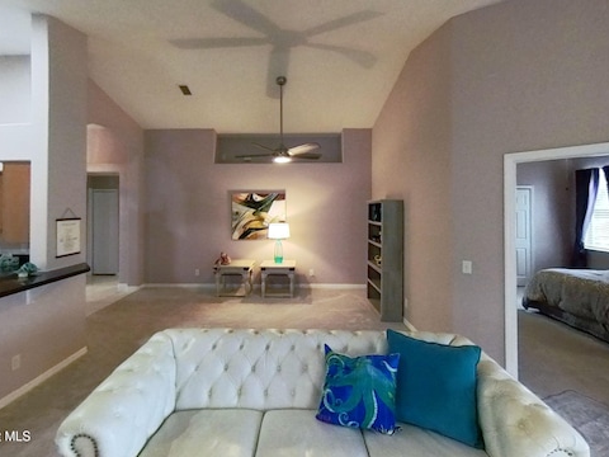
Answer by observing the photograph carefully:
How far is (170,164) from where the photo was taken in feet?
23.6

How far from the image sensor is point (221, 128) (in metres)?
7.11

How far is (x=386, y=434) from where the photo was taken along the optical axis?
166 centimetres

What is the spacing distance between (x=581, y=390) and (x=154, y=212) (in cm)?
714

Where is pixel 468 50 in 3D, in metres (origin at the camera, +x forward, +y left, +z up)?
(3.43, -1.57, 1.71)

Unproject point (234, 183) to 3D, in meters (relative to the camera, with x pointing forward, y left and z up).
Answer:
(7.26, 1.48, 0.94)

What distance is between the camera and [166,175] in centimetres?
721

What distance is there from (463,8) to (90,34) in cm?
401

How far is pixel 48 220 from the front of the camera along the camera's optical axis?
336cm

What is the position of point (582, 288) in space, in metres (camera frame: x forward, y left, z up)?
(4.51, -3.46, -0.75)

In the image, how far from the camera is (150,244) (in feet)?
23.8

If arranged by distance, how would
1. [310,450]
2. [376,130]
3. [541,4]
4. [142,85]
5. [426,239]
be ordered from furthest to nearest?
[376,130]
[142,85]
[426,239]
[541,4]
[310,450]

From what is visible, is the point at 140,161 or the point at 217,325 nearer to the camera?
the point at 217,325

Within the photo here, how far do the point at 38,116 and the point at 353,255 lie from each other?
5646 millimetres

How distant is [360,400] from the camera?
1.71 m

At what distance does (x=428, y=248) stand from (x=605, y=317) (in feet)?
6.91

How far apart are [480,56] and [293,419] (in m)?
3.47

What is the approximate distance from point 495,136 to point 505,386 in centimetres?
243

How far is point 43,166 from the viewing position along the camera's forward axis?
10.9 ft

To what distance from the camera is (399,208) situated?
5.07 m

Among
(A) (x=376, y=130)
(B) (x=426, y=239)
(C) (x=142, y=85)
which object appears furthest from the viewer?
(A) (x=376, y=130)

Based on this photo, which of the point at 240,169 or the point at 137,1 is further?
the point at 240,169

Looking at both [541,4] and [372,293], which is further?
[372,293]
